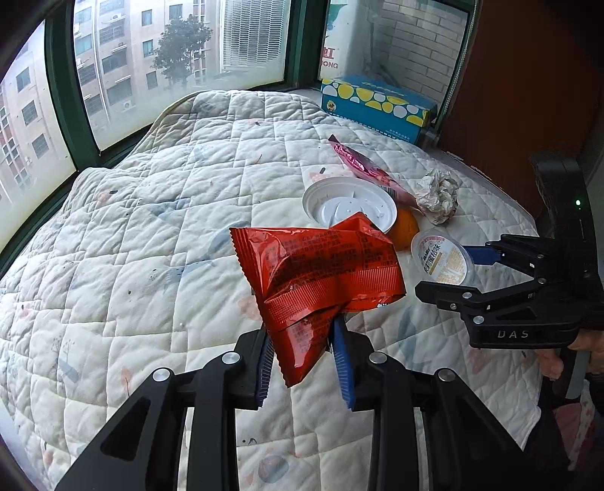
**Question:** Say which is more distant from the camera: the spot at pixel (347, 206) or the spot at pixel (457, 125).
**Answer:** the spot at pixel (457, 125)

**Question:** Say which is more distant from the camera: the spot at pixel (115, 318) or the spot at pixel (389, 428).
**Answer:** the spot at pixel (115, 318)

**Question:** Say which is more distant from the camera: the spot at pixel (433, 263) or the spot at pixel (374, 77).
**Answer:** the spot at pixel (374, 77)

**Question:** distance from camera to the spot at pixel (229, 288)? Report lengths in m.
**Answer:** 0.182 m

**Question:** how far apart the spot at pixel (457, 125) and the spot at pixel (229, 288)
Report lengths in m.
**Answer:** 0.508 m

